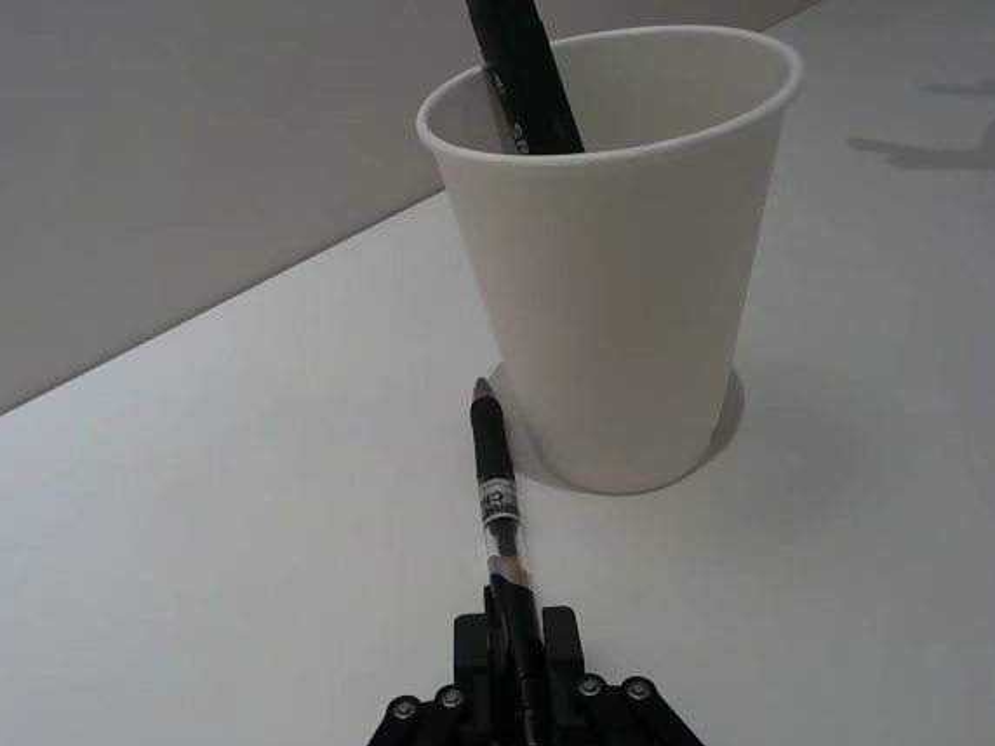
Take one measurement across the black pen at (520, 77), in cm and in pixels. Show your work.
Physical size ≈ 1.7 cm
Opposite edges: (494, 86), (555, 66)
Size in pixels = sqrt((555 - 494)^2 + (86 - 66)^2) = 64 px
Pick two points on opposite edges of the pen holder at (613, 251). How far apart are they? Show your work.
Physical size ≈ 11.2 cm
Opposite edges: (587, 35), (720, 407)
Size in pixels = sqrt((720 - 587)^2 + (407 - 35)^2) = 395 px
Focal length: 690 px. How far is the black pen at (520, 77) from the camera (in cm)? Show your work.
Distance = focal length * physical size / size in pixels = 690 * 1.7 / 64 = 18.3 cm
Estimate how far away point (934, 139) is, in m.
0.357
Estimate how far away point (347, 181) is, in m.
0.363
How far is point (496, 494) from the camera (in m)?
0.210
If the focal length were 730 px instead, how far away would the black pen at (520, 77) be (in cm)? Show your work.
Distance = focal length * physical size / size in pixels = 730 * 1.7 / 64 = 19.4 cm
